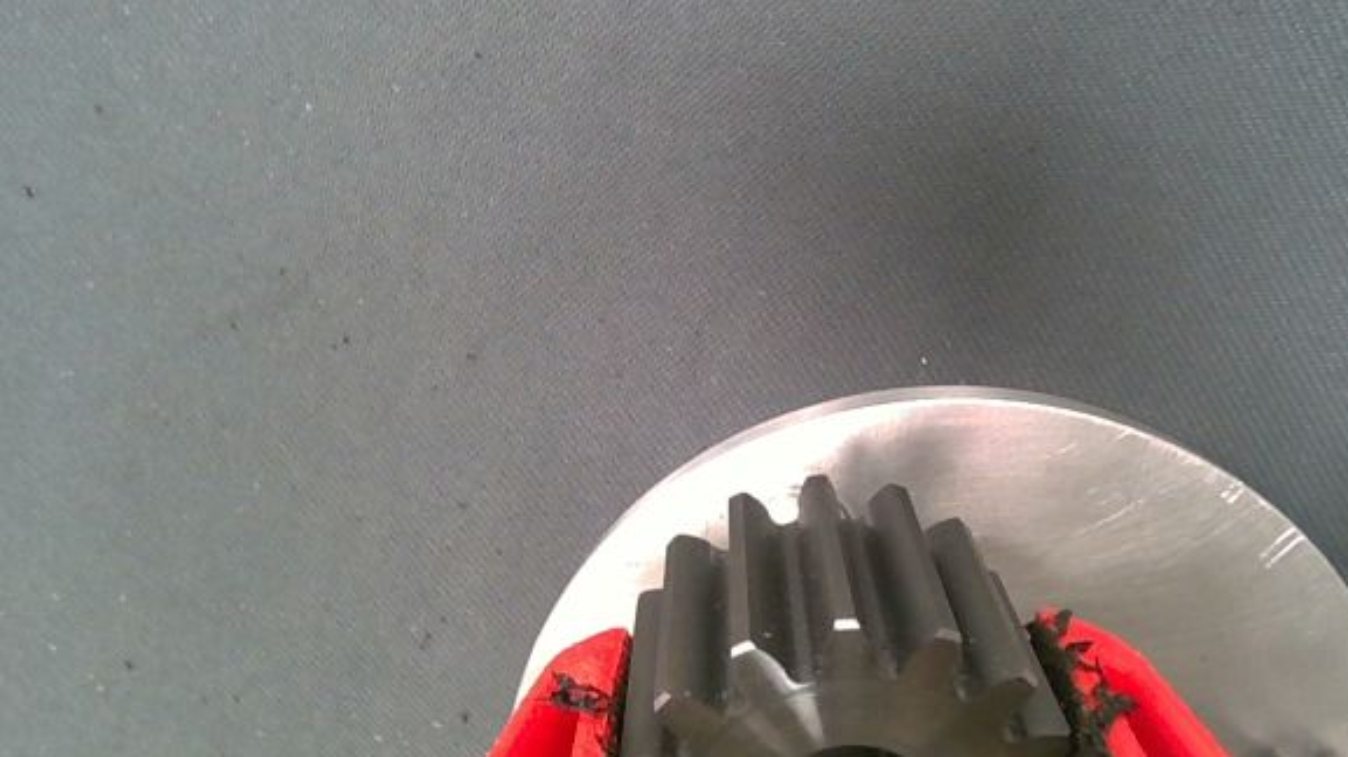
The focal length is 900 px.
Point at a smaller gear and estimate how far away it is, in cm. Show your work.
Location: (842, 741)
Edges: (625, 716), (1059, 709)
Size in pixels = √((1059 − 625)² + (716 − 709)²) = 434 px
True size ≈ 3.9 cm
Depth = focal length × true size / size in pixels = 900 × 3.9 / 434 = 8.1 cm
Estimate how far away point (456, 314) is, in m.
0.137
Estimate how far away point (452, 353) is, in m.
0.139
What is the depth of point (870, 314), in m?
0.133
